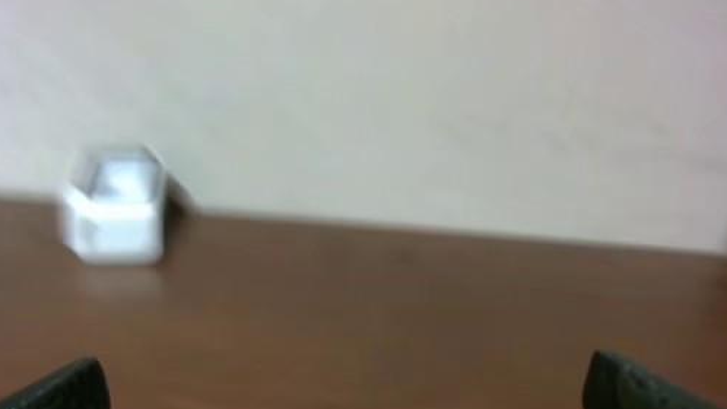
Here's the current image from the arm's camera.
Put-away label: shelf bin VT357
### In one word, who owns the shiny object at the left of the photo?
Unknown

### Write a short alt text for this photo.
A blurry view of a shiny, pale container-like object on a brown surface against a pale wall.

### What's the straight distance from the point seen at 116,205 over to the spot at pixel 152,0?
I get 236 mm.

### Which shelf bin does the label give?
Shelf bin VT357

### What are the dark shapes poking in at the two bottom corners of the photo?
They are most likely the tips of the gripper's fingers.

